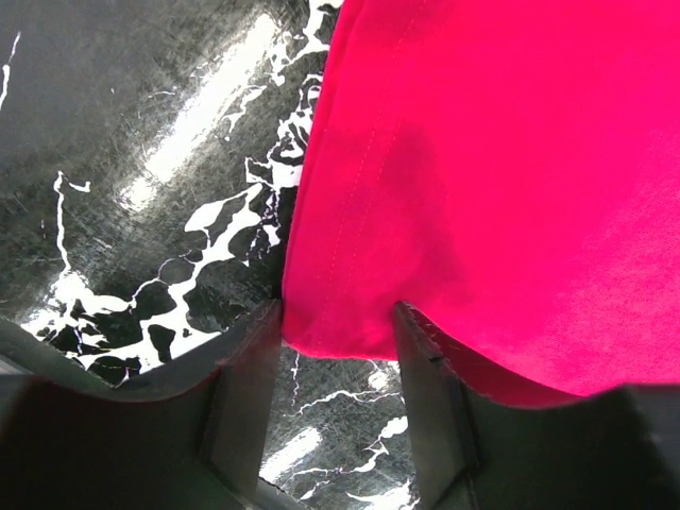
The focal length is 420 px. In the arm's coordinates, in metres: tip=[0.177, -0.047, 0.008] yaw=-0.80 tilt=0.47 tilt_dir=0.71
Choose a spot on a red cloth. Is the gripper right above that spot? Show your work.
Red cloth: pixel (490, 185)
Going straight down, the gripper lands at: (336, 312)
Gap right in the picture ≈ 0.050 m
Gap up in the picture ≈ 0.047 m
Picture right, in the arm's axes = (cos(yaw), sin(yaw)) = (cos(-0.80), sin(-0.80)) = (0.697, -0.717)
Picture up, in the arm's axes = (-sin(yaw), cos(yaw)) = (0.717, 0.697)
Move = gap right × picture right + gap up × picture up = 0.050 × (0.697, -0.717) + 0.047 × (0.717, 0.697) = (0.069, -0.003) m
Target = tip + move = (0.177, -0.047) + (0.069, -0.003) = (0.246, -0.050) m
Length of the move = √(0.069² + (-0.003)²) = 0.069 m
Lined up (within 0.02 m)? 0.069 ≥ 0.02, so no
